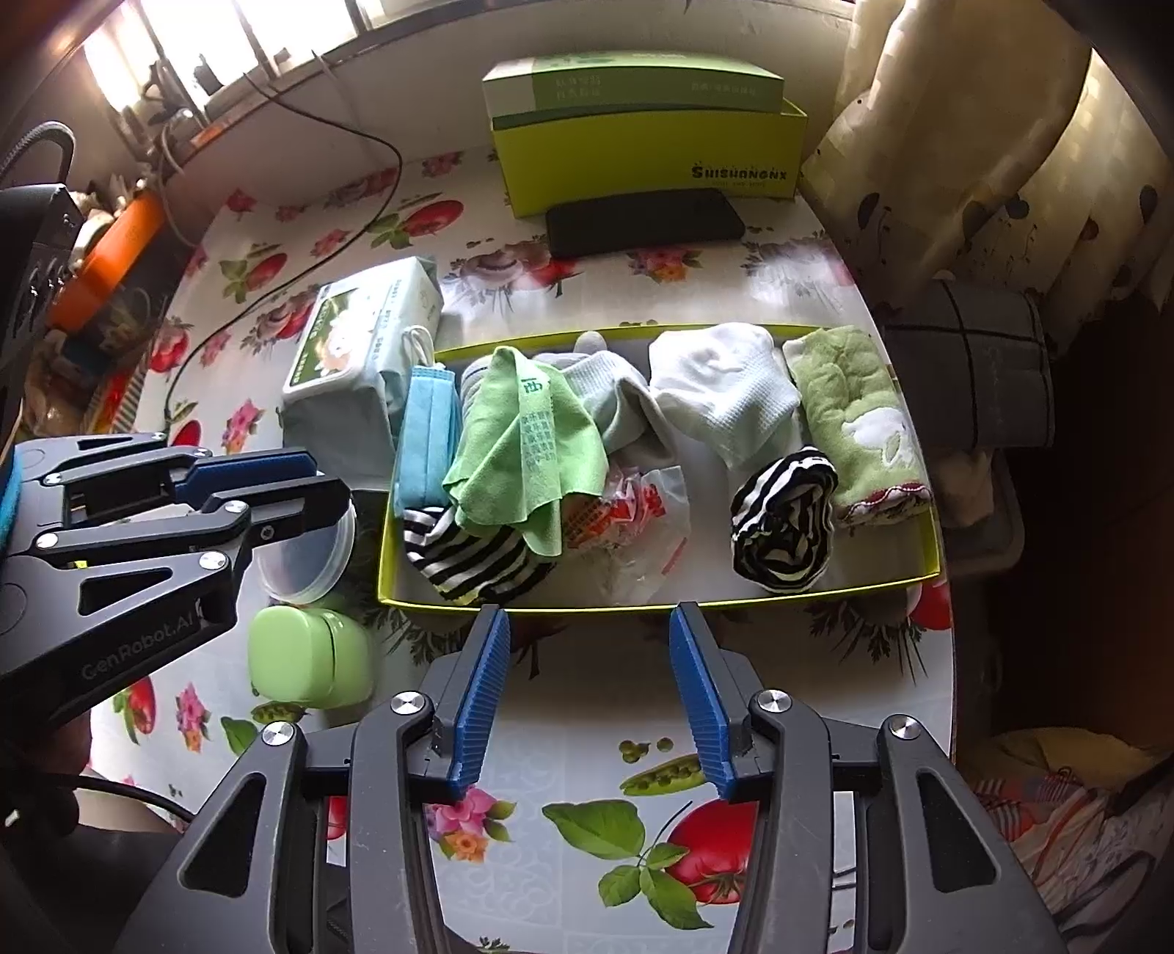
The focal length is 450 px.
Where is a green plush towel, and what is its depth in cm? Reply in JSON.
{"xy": [532, 448], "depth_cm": 18.5}
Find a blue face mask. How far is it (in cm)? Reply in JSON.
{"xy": [430, 432], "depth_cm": 22.7}
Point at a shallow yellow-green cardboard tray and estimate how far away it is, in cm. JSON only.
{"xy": [536, 343], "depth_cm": 25.3}
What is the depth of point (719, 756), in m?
0.070
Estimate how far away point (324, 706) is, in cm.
18.3
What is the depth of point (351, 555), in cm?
20.9
